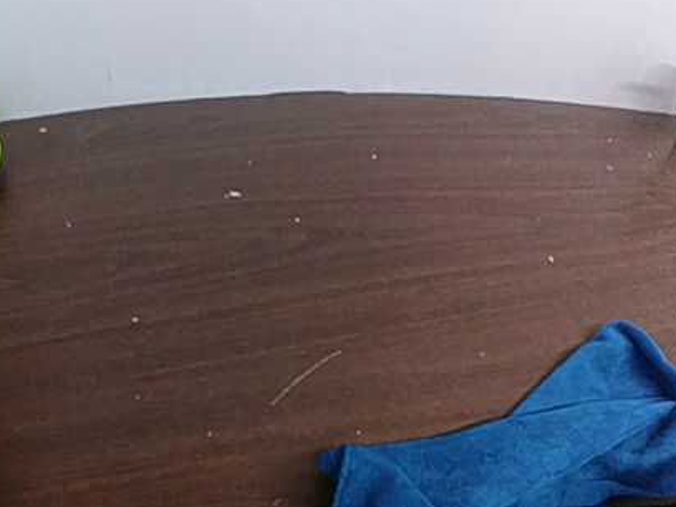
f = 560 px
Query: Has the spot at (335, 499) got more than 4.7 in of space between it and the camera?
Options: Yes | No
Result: Yes
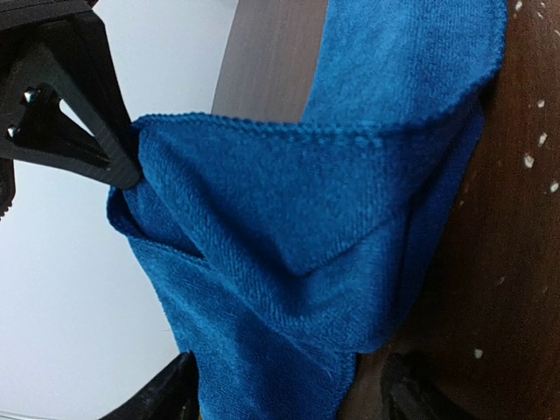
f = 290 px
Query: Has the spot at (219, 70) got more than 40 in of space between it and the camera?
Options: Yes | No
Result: No
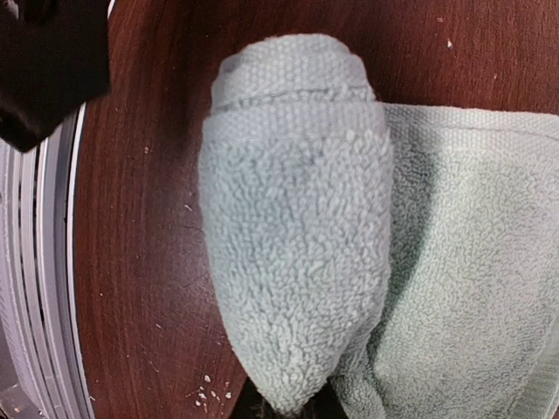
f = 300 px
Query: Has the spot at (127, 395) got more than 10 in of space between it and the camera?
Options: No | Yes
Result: No
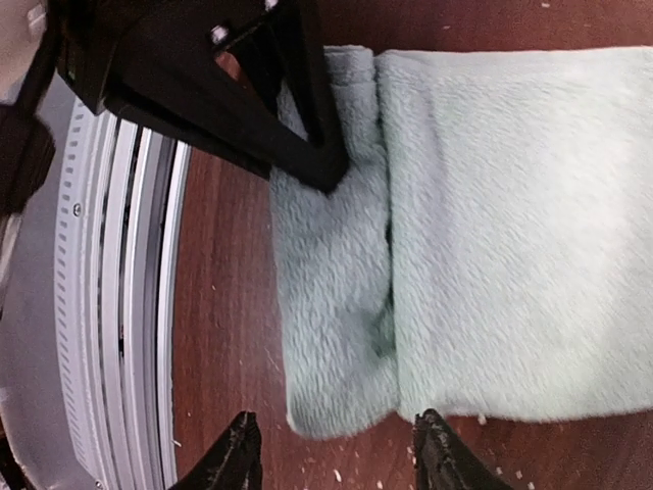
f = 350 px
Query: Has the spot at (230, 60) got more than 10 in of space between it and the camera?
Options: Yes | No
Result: No
